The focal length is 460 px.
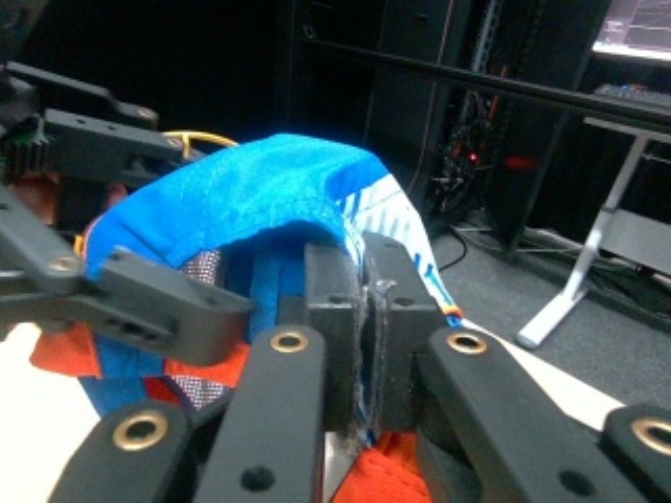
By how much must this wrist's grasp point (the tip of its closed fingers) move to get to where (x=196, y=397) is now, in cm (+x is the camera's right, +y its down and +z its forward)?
(-4.7, 4.1, 3.3)

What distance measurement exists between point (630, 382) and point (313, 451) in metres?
1.662

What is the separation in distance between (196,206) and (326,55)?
1.427m

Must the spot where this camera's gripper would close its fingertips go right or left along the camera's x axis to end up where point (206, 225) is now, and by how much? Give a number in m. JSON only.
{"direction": "left", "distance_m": 0.034}

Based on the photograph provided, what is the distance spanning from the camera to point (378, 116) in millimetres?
1535

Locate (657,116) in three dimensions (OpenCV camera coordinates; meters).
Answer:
(0.632, -0.267, 0.935)

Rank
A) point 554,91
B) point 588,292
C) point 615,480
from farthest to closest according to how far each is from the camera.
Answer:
point 588,292, point 554,91, point 615,480

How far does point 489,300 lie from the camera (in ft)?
5.547

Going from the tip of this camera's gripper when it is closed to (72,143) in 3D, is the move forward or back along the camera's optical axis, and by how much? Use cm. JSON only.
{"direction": "forward", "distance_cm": 4.5}

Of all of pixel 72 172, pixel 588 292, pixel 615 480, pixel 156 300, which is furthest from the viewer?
pixel 588 292

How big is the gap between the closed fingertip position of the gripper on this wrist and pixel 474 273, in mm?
1814

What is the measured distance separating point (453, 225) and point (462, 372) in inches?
84.35

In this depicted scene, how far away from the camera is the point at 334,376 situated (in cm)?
8.2

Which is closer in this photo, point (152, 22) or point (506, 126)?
point (152, 22)

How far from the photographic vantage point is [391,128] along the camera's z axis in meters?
1.530

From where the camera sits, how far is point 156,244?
0.396ft

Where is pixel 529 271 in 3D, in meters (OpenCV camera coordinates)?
(0.783, 0.081, 1.902)

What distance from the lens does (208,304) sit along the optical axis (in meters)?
0.100

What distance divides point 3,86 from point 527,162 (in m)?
1.739

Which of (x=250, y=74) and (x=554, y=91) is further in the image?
(x=250, y=74)

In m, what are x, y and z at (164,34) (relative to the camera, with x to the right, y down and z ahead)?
(-0.466, -0.593, 1.209)

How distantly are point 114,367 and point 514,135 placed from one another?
75.07 inches

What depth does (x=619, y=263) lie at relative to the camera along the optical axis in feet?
6.396

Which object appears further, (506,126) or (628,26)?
(506,126)

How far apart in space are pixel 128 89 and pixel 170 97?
0.126 meters

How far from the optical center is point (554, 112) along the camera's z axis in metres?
1.492

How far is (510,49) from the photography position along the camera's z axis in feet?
6.205
